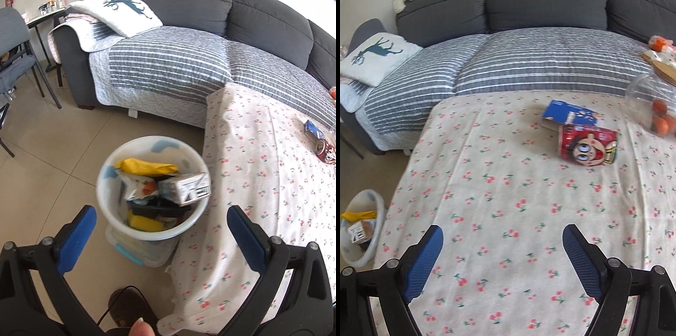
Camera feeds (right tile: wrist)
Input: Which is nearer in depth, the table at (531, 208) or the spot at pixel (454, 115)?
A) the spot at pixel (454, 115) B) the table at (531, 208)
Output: B) the table at (531, 208)
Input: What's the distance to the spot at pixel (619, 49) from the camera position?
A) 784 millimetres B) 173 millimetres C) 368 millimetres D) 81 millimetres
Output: C) 368 millimetres
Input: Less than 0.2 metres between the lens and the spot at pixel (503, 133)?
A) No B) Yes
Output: A) No
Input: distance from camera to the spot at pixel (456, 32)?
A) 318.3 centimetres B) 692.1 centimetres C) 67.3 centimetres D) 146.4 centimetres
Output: C) 67.3 centimetres
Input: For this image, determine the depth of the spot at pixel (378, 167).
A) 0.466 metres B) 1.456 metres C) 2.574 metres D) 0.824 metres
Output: D) 0.824 metres
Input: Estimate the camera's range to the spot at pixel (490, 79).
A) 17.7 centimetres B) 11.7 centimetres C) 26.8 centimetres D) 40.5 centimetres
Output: D) 40.5 centimetres
